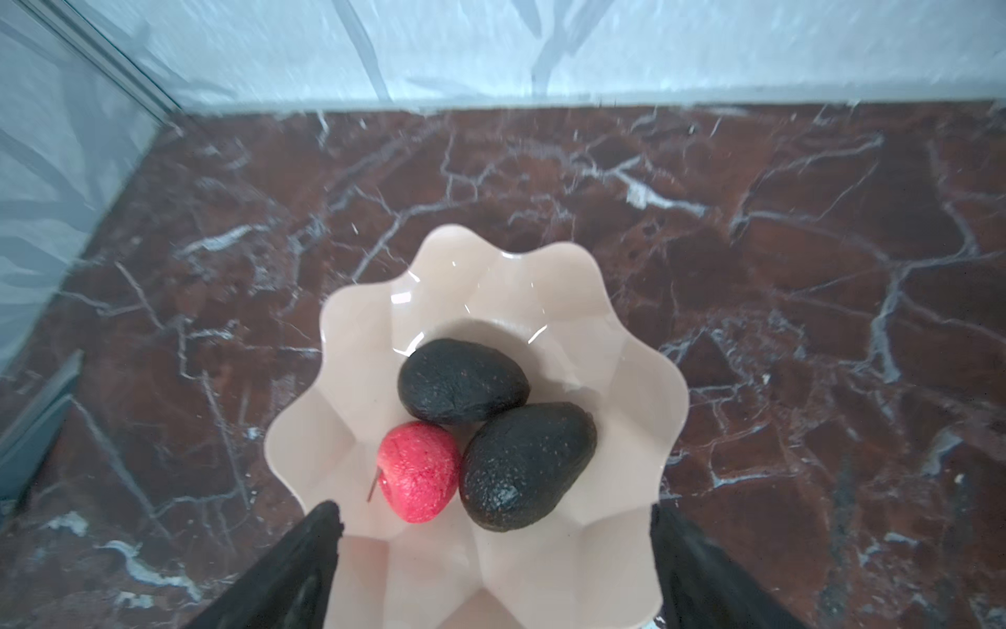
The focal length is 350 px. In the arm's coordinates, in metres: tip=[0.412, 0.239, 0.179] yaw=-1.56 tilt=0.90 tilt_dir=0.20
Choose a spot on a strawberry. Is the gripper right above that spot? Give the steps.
Strawberry: at (418, 470)
Spot straight below the gripper: (534, 499)
Gap right in the picture ≈ -0.069 m
Gap up in the picture ≈ 0.015 m
Picture right, in the arm's axes = (cos(yaw), sin(yaw)) = (cos(-1.56), sin(-1.56)) = (0.011, -1.000)
Picture up, in the arm's axes = (-sin(yaw), cos(yaw)) = (1.000, 0.011)
Move = gap right · picture right + gap up · picture up = -0.069 · (0.011, -1.000) + 0.015 · (1.000, 0.011) = (0.014, 0.069) m
Target = tip + move = (0.412, 0.239) + (0.014, 0.069) = (0.426, 0.308) m
Length of the move = √(0.014² + 0.069²) = 0.070 m
Lined up (within 0.02 m)? 0.070 ≥ 0.02, so no
